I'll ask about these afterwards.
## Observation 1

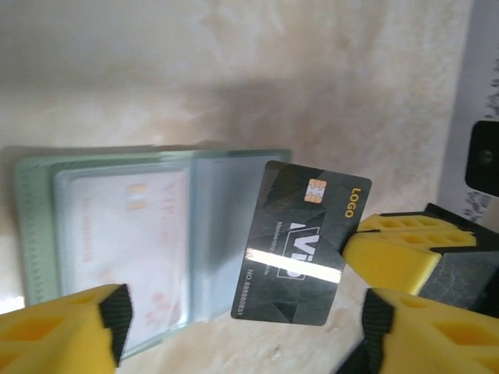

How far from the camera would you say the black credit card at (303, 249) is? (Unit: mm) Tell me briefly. It's about 152 millimetres away.
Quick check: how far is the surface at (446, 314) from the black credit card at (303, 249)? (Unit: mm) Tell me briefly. approx 82 millimetres
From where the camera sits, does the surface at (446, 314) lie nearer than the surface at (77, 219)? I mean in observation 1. Yes.
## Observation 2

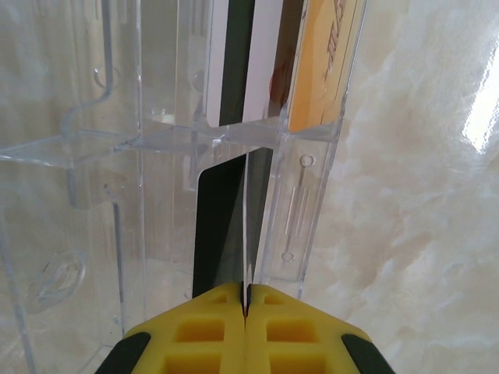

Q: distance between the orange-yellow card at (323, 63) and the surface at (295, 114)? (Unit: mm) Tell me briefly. Roughly 26 millimetres in a straight line.
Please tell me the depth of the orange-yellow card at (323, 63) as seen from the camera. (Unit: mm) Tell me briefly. 117 millimetres from the camera.
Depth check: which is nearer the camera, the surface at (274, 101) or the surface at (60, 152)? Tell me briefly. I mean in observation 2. The surface at (274, 101) sits closer.
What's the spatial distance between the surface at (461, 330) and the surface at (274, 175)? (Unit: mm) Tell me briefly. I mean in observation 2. Somewhere around 160 millimetres.
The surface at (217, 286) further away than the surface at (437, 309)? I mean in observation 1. Yes.
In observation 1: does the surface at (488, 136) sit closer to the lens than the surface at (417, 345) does No.
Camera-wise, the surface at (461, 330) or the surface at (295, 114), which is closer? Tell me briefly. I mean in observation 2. That's the surface at (295, 114).
